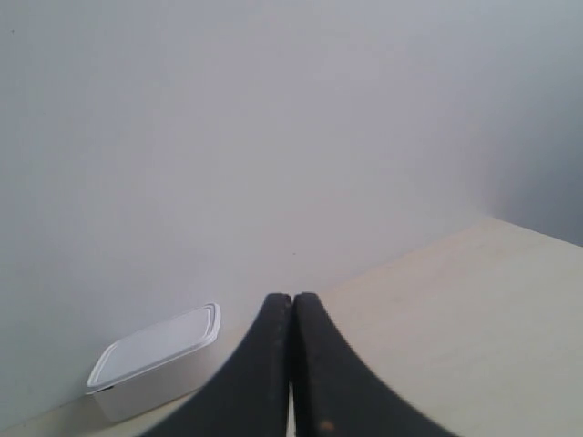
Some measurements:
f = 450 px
The vector from point (309,331) to the container seen at (150,360) has a length of twenty-two inches.
In camera coordinates, the container seen at (150,360) has a depth of twenty-three inches.
Between point (309,331) and point (400,41), the nearer to the camera turns out to be point (309,331).
Between point (180,385) and point (213,207), the distance is nine inches.
As far as I can tell, point (277,382) is three inches from the camera.
From the camera's viewpoint, the closer of point (568,392) and point (86,322) is point (568,392).
The direct distance between point (568,392) and point (400,41) works out to eighteen inches.
The photo places point (180,385) at a depth of twenty-three inches.
